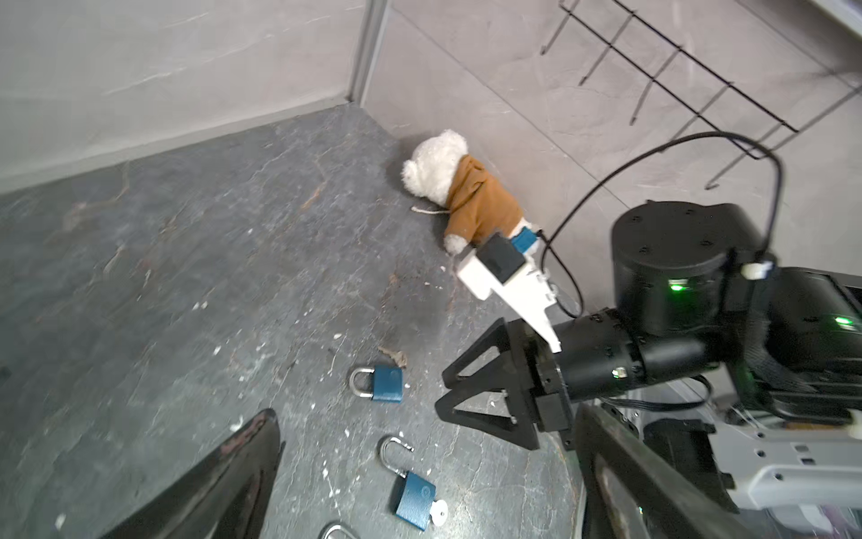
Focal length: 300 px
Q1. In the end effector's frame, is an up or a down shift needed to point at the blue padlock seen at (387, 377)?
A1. down

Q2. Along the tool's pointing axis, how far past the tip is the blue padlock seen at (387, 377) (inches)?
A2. approximately 7.9 in

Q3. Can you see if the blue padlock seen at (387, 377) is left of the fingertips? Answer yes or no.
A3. yes

